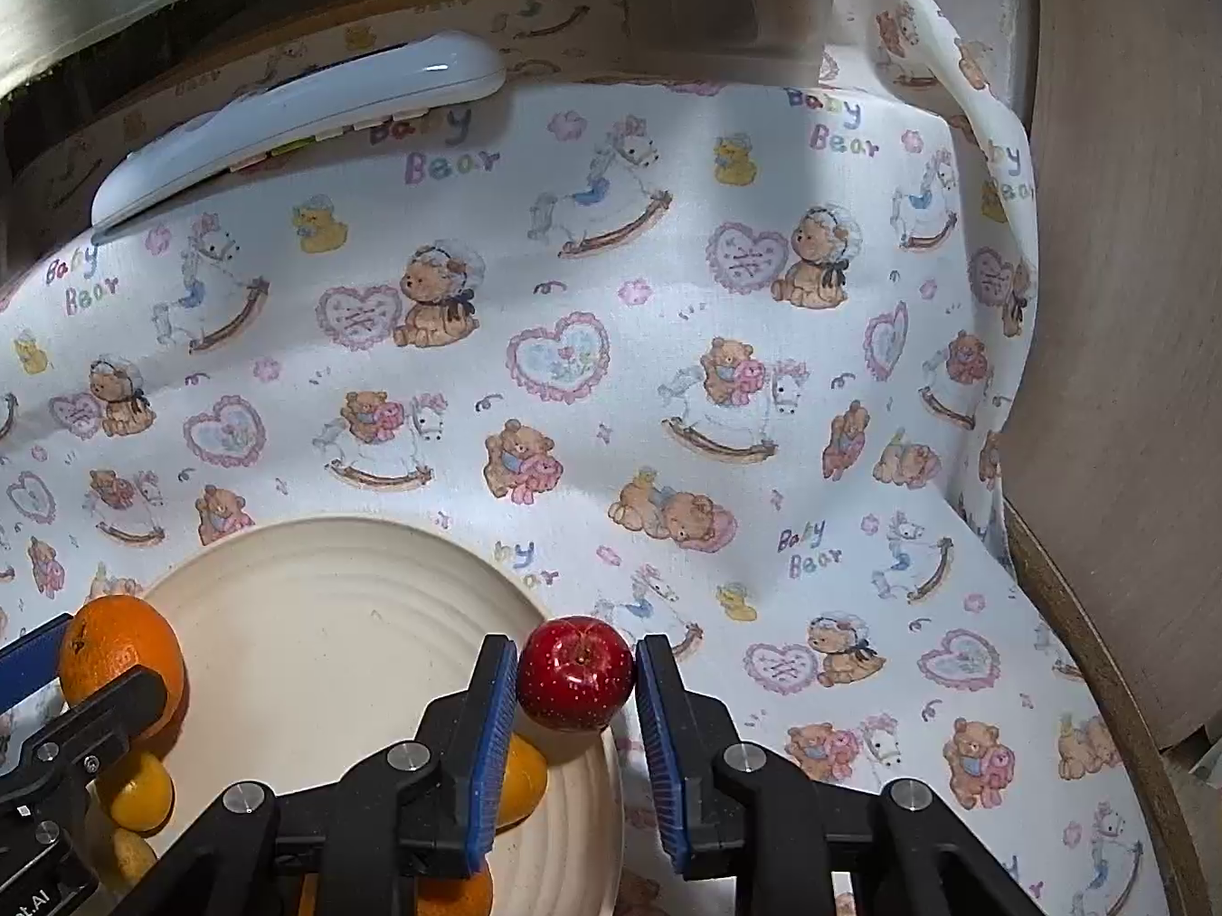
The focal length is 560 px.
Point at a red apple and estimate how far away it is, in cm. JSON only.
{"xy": [577, 671], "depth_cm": 11.1}
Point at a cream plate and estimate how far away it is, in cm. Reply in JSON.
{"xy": [321, 634], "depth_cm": 17.1}
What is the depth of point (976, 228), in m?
0.166
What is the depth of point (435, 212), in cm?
14.5
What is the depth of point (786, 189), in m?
0.154
